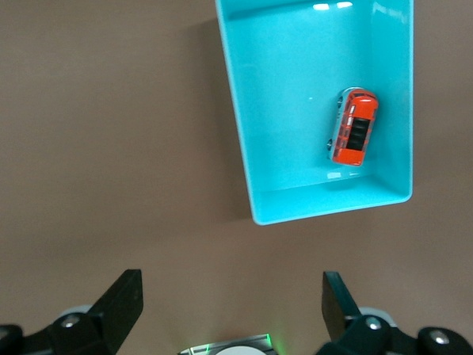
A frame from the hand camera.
What's the forward offset of the blue box at [305, 37] from the fingertips along the tool axis? I need it in mm.
Counting only the direction the gripper points, the blue box at [305, 37] is ahead of the jaw tips by 337 millimeters.
Give the up/down error between the gripper's forward axis and the blue box at [305, 37], measured in the wrist camera view. I need it in mm.
In the gripper's frame, the blue box at [305, 37] sits relative to its pointing line, up or down, at 222 millimeters up.
Please say if the blue box at [305, 37] is on the left or right of the tool.
Compared with the jaws, the blue box at [305, 37] is off to the right.
